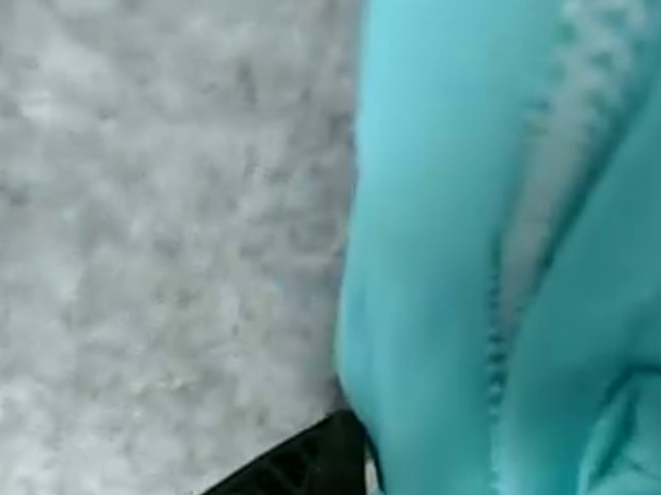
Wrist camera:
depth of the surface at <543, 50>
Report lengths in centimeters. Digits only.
8.0
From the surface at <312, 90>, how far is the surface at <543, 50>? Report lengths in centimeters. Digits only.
2.1
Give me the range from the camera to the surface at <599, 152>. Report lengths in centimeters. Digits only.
8.7
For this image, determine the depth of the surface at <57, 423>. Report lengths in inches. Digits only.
4.7
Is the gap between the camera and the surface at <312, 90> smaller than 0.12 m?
yes
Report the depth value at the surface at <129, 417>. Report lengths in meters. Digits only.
0.119
